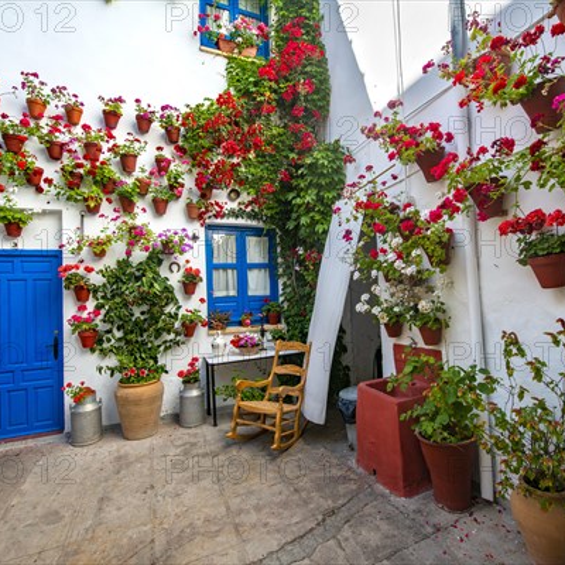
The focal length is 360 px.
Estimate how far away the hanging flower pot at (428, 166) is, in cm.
262.3
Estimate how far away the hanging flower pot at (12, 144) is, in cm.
365.6
